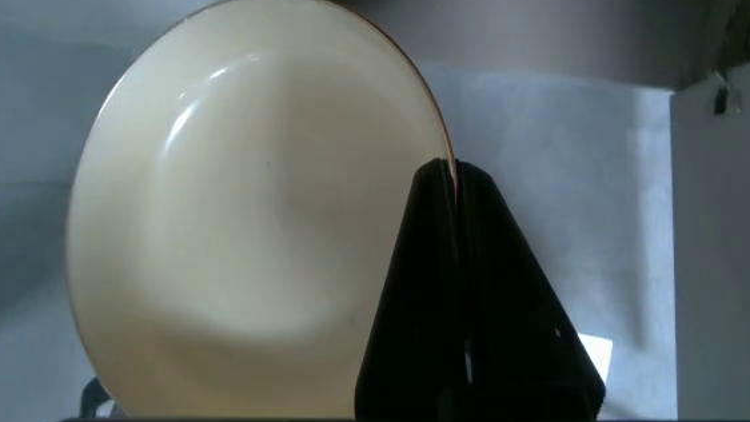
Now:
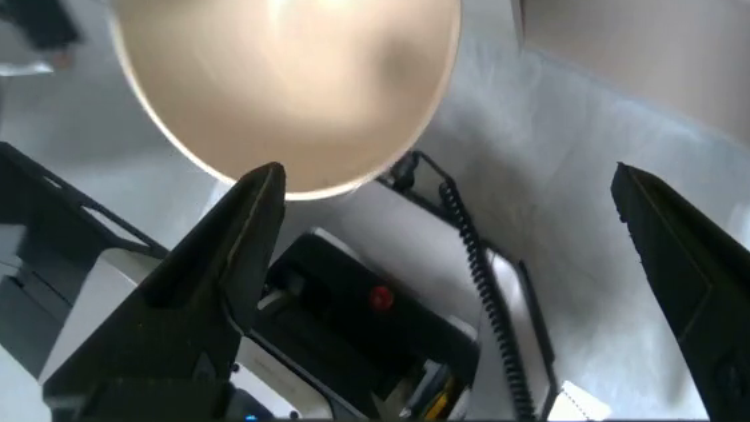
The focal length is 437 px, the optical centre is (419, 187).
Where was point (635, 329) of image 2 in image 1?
[582, 289]
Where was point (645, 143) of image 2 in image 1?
[519, 107]
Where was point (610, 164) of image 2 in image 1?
[496, 140]
